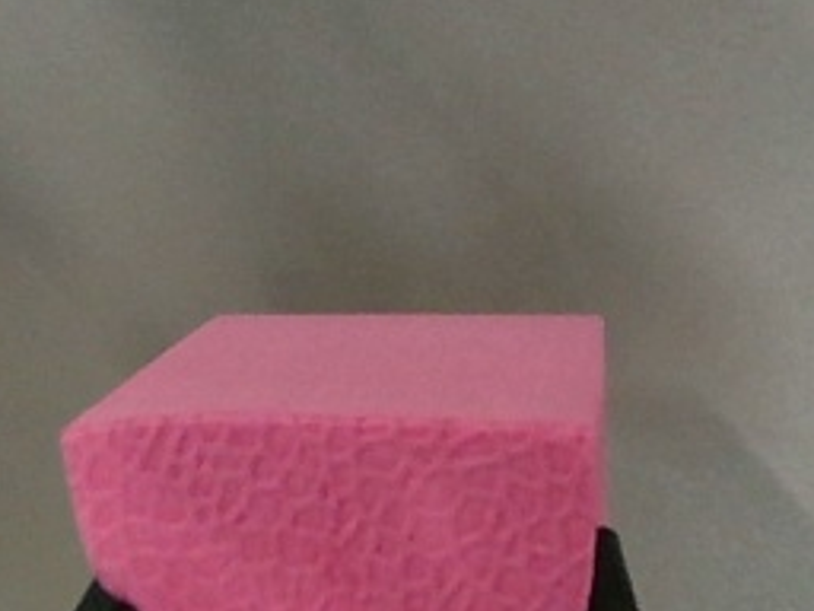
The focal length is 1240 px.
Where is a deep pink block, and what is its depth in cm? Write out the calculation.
Location: (338, 507)
Edges: (138, 606), (583, 606)
Span in pixels = 583 − 138 = 445 px
Actual span ≈ 4.9 cm
Depth = focal length × actual span ÷ span in pixels = 1240 × 4.9 ÷ 445 = 13.7 cm
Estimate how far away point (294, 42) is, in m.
0.23
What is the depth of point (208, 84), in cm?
23.9
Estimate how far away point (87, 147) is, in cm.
24.6
